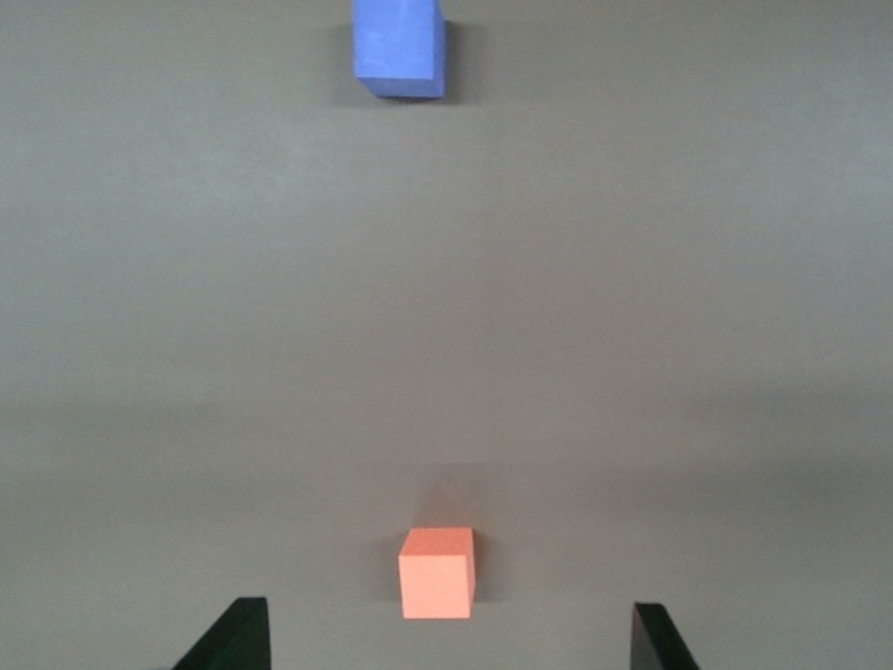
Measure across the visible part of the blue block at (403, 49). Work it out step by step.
True size ≈ 6.5 cm
Opposite edges: (355, 49), (444, 49)
Size in the image = 444 − 355 = 89 px
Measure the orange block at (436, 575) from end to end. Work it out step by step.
True size ≈ 7.9 cm
Opposite edges: (436, 529), (436, 617)
Size in the image = 617 − 529 = 88 px
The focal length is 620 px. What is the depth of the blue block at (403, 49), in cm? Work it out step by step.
Depth = focal length × true size ÷ size in the image = 620 × 6.5 ÷ 89 = 45.3 cm
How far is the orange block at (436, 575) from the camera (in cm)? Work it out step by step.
Depth = focal length × true size ÷ size in the image = 620 × 7.9 ÷ 88 = 55.7 cm
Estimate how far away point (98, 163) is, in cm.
53.3
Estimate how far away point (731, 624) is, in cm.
61.0
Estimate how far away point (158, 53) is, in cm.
51.0
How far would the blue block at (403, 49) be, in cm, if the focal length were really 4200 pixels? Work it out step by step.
Depth = focal length × true size ÷ size in the image = 4200 × 6.5 ÷ 89 = 306.7 cm
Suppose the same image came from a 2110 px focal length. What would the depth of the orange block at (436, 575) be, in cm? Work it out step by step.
Depth = focal length × true size ÷ size in the image = 2110 × 7.9 ÷ 88 = 189.4 cm
